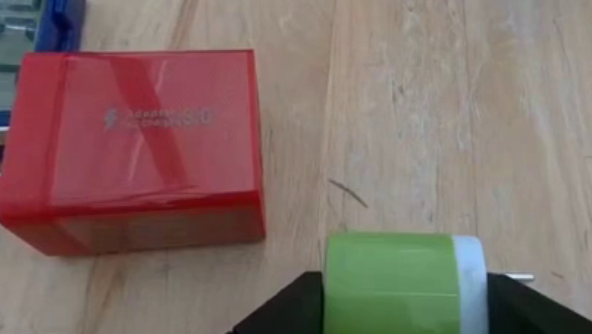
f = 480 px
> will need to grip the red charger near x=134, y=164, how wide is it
Approx. 5.5 cm
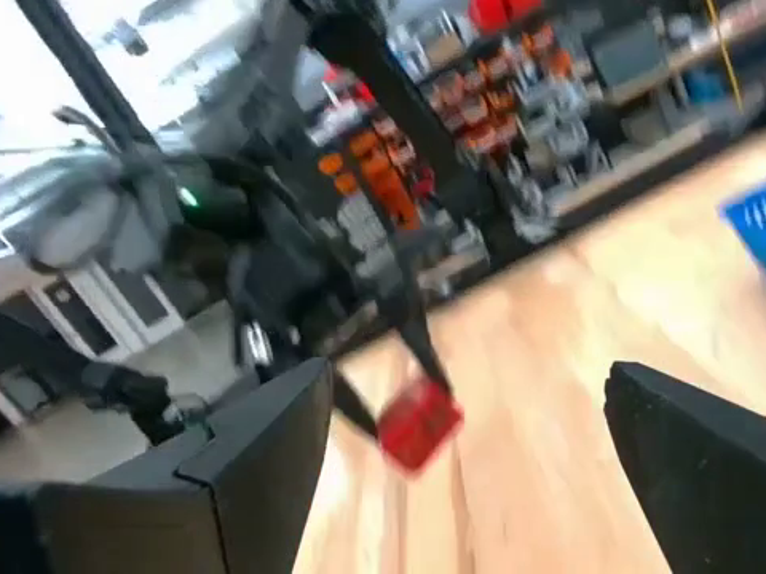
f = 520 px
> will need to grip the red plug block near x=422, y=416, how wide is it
Approx. 4.8 cm
